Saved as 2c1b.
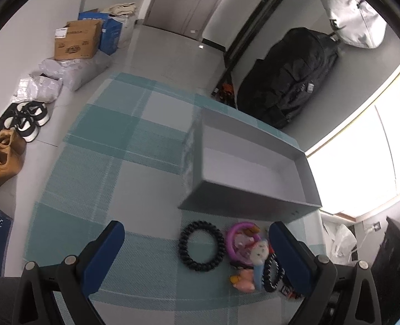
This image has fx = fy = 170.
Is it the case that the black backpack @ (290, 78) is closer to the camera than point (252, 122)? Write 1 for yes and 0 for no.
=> 0
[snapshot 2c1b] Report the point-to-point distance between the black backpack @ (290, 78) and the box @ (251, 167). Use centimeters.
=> 36.4
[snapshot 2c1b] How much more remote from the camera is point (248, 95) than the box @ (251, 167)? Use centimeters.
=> 31.6
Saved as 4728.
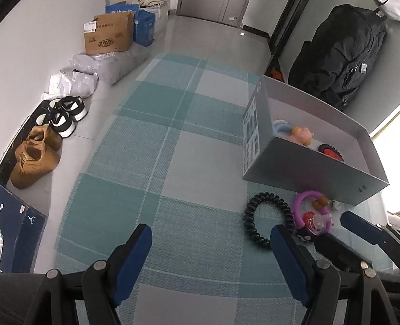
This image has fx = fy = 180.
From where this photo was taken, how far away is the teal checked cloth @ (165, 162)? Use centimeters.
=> 16.5
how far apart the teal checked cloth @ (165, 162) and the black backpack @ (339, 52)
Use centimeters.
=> 53.3
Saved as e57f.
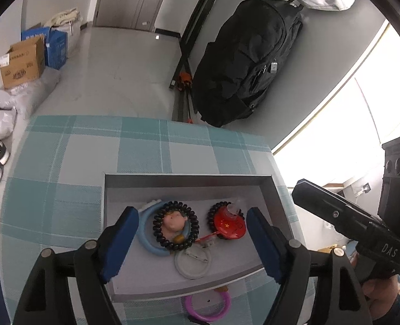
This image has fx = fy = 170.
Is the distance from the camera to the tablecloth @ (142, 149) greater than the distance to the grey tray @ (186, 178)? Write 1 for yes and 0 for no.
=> 1
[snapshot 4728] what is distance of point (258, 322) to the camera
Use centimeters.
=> 9.8
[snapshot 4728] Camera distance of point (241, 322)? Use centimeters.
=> 9.8
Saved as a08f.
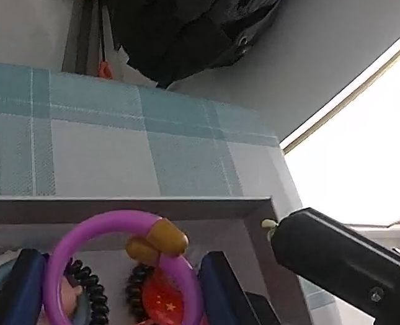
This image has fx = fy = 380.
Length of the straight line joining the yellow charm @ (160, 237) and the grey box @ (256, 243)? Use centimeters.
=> 11.3
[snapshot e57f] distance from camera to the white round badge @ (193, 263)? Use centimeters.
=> 15.9
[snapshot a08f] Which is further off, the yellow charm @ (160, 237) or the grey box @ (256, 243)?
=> grey box
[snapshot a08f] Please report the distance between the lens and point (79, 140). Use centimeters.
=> 23.7
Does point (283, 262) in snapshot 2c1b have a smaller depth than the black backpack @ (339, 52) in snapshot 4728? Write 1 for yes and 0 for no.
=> 1
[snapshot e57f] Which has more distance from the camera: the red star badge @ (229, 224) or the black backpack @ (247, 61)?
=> black backpack
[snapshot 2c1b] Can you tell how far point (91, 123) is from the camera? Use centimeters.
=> 17.9
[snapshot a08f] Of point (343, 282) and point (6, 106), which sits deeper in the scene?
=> point (6, 106)
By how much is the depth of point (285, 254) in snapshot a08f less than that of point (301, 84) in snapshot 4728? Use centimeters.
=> 38.4
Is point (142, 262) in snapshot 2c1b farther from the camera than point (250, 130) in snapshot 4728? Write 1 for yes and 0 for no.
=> 0
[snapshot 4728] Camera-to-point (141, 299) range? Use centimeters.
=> 9.9
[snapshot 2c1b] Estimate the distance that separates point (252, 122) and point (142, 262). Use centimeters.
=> 31.7
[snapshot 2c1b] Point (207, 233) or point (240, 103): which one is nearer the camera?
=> point (207, 233)
